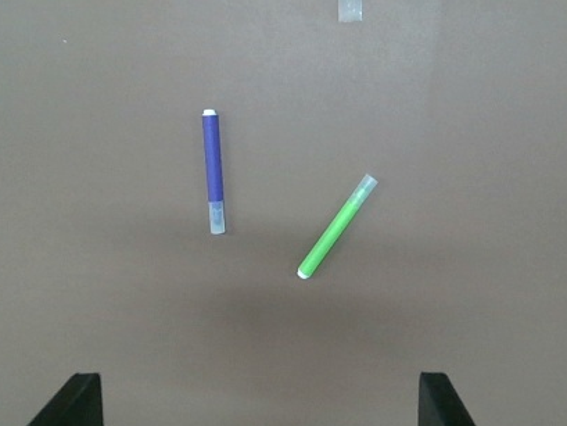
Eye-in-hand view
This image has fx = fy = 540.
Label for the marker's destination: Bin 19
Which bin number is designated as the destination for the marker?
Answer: Bin 19
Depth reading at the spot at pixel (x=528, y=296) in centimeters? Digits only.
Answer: 57.6
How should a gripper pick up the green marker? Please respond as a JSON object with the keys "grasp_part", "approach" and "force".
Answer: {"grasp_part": "middle of the barrel", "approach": "from above, with the fingers closing across the narrow width", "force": "gentle"}
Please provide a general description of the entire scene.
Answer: Two capped markers, one bluish-purple and one bright green, lie apart on a plain greyish-brown surface. A small piece of translucent material, resembling tape, is visible at the top edge. Two dark gripper fingers appear at the bottom corners of the view.
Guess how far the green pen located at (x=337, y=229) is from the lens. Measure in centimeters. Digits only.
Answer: 56.7
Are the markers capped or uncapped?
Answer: Capped
